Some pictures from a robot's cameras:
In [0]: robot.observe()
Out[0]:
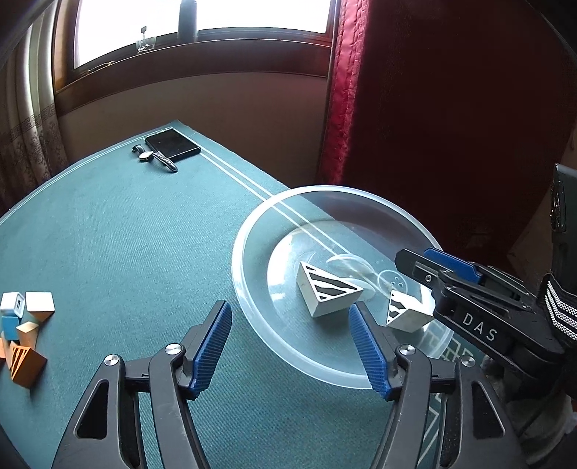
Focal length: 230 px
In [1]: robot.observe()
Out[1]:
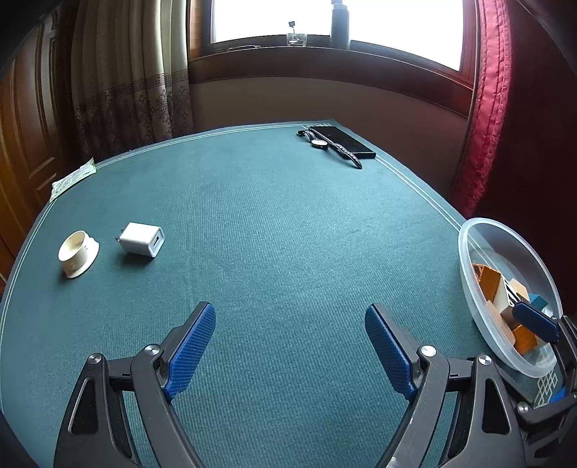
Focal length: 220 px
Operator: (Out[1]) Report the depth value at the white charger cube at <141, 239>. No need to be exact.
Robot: Looks like 18 centimetres.
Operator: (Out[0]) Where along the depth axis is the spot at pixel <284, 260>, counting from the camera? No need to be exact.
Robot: Close to 23 centimetres.
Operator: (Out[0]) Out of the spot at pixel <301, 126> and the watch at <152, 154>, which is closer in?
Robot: It's the watch at <152, 154>.
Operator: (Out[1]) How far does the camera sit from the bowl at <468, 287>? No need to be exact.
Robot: About 15 centimetres.
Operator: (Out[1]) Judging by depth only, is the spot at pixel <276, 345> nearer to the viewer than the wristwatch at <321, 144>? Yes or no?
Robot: yes
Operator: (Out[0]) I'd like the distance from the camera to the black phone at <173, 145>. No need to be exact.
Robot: The depth is 38 centimetres.
